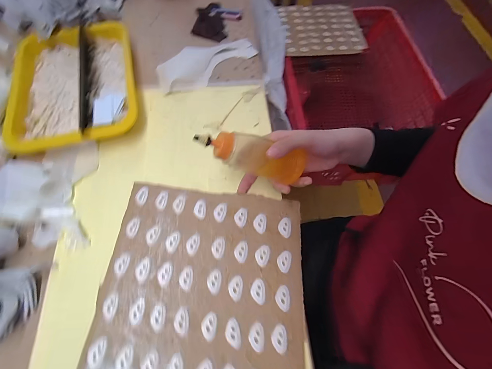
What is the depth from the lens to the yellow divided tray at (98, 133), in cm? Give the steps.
Edge pixels: (8, 92), (138, 92)
True size across the line of sight ≈ 22.3 cm
Size in pixels = 138 - 8 = 130 px
Focal length ≈ 240 px
Distance from the camera = focal length · true size / size in pixels = 240 · 22.3 / 130 = 41.2 cm
